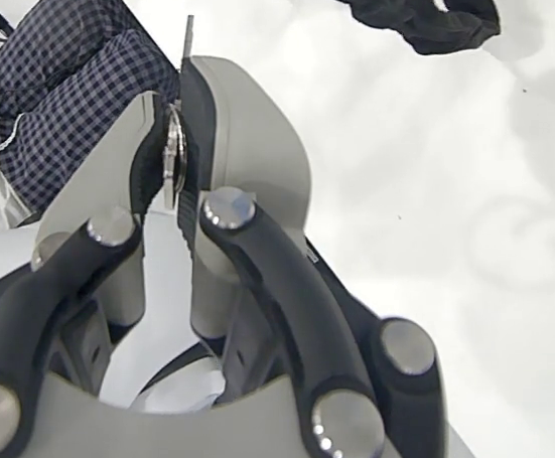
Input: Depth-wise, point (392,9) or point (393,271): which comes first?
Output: point (392,9)
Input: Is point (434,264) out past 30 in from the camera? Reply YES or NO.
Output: NO
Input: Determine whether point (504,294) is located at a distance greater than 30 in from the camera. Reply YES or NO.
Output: NO
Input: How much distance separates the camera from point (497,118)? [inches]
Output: 15.6 in
